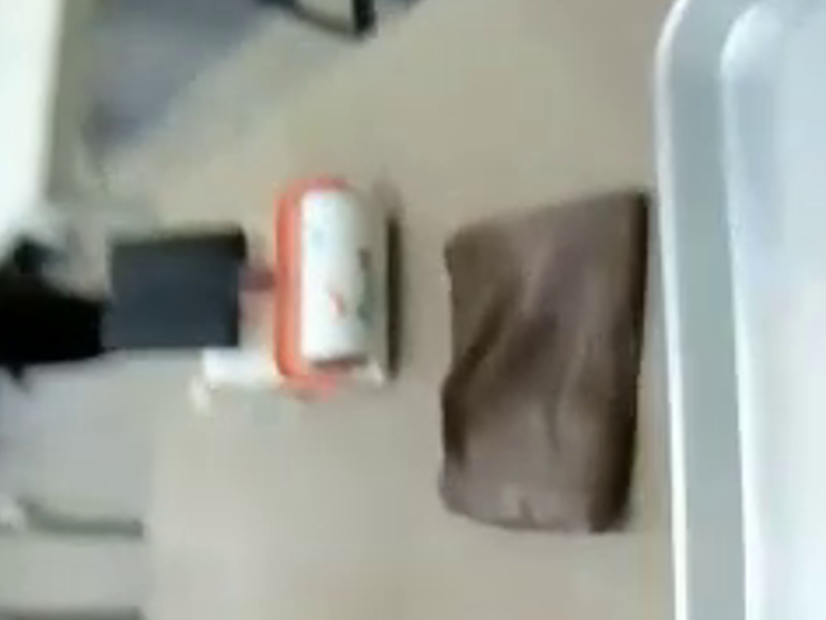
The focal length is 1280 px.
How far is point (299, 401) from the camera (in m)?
0.886
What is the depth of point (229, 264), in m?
0.776
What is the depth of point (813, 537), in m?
0.475
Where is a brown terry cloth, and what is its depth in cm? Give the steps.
Location: (551, 281)
Endpoints: (539, 526), (547, 208)
Size in the image = √((547 - 539)² + (526 - 208)²) = 318 px
Physical size ≈ 15.8 cm
Depth = focal length · physical size / size in the image = 1280 · 15.8 / 318 = 63.6 cm
